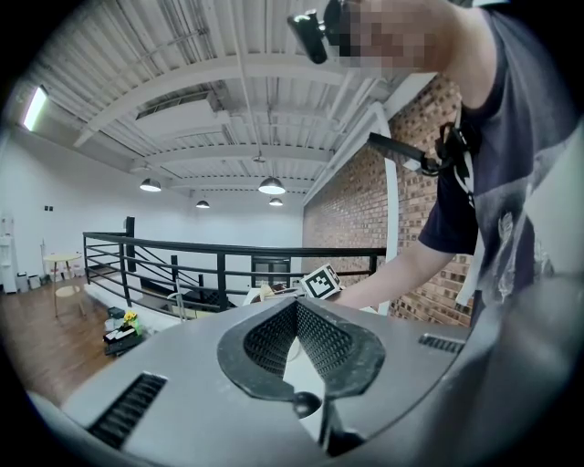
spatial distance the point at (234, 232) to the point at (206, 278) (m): 2.31
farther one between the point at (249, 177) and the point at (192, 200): point at (192, 200)
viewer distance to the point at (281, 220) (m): 5.59
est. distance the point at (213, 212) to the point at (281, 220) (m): 2.87
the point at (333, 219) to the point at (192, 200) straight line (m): 5.73
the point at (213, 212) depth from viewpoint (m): 5.25
